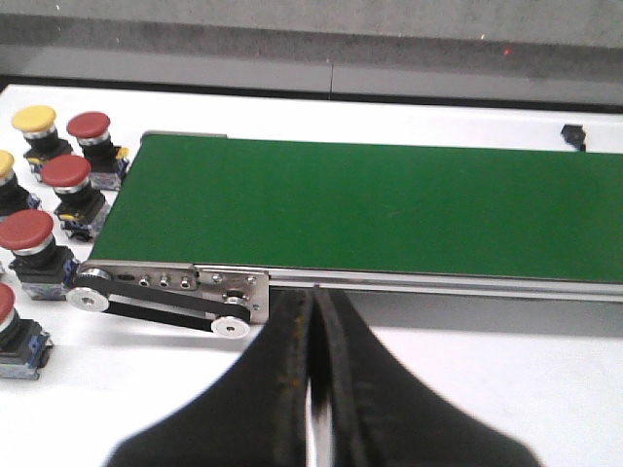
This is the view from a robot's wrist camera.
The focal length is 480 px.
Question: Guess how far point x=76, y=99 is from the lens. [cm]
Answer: Close to 59.4 centimeters.

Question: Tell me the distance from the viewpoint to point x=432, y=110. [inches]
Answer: Looks like 23.9 inches.

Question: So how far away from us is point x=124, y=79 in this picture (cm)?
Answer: About 61.2 centimeters.

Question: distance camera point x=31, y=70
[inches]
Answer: 24.0 inches from the camera.

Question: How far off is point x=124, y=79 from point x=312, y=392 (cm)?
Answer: About 59.4 centimeters, straight-line.

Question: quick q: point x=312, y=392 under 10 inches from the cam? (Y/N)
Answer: Y

